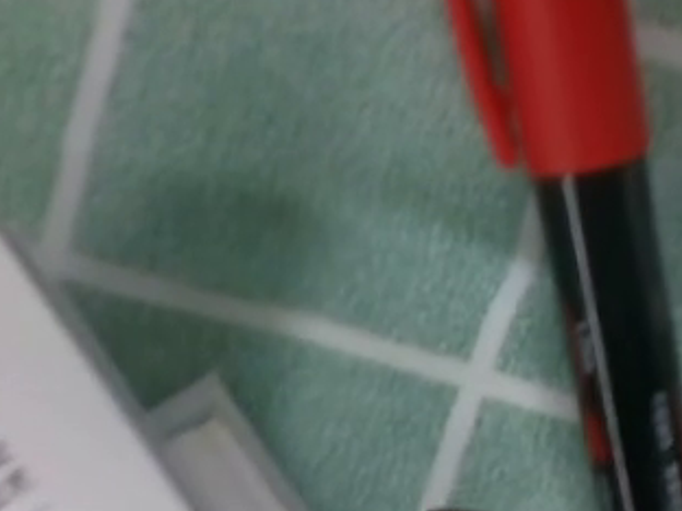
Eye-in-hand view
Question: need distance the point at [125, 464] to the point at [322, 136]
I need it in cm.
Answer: 3.8 centimetres.

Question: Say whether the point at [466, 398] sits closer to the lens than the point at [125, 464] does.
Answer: No.

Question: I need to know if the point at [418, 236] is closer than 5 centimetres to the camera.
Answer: No.

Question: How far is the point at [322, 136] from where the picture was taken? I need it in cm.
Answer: 13.2 centimetres.

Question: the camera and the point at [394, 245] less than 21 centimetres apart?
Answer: Yes.

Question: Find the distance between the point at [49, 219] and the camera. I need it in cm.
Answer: 13.1 centimetres.

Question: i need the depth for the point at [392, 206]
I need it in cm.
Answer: 13.3 centimetres.

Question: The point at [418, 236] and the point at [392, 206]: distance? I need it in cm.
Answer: 0.4 centimetres.

